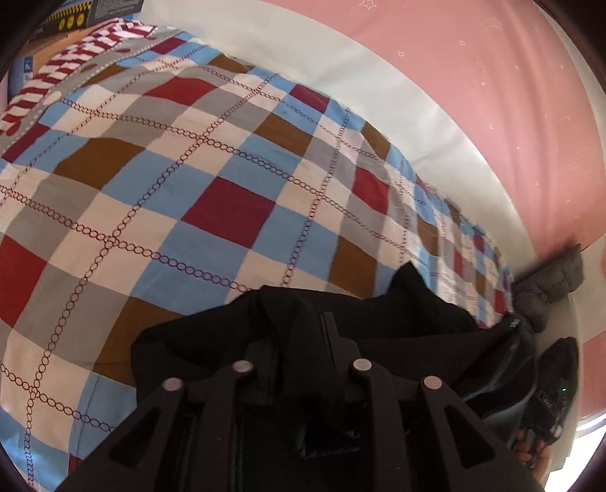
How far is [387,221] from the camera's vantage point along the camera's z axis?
0.338m

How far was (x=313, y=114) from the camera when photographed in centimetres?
33.0

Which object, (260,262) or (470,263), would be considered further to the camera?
(470,263)

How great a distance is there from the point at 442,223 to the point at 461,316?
0.292m

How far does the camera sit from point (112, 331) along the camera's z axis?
122 mm

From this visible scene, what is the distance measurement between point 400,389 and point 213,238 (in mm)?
184

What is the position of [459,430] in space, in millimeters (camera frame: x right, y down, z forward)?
(51, 54, 46)

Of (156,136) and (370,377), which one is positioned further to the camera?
(156,136)

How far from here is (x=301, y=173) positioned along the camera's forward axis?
10.94 inches

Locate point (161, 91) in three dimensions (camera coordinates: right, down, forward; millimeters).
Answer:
(-177, -217, 200)

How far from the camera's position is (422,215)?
0.406 meters

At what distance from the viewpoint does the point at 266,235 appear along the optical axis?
22.7 cm

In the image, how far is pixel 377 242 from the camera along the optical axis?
1.022 feet

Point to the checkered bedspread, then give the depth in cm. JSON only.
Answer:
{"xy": [189, 170], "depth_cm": 20.5}

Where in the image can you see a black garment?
[398,322]

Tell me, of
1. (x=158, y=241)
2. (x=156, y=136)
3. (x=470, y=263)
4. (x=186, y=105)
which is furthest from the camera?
(x=470, y=263)

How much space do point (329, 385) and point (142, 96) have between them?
341 mm

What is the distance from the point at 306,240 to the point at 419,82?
40.2 cm

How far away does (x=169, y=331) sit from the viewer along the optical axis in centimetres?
14.3
